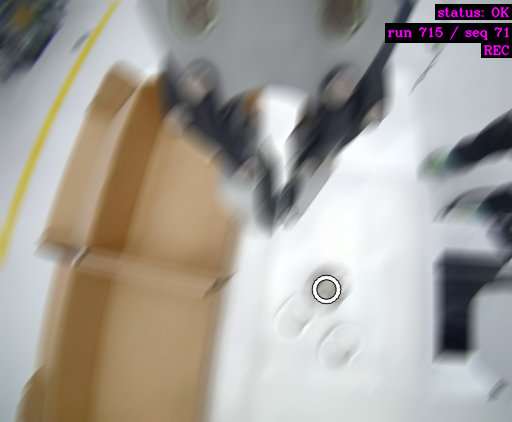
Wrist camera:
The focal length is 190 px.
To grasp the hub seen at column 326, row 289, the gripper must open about 6 centimeters.
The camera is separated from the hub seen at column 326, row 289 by 28 centimeters.
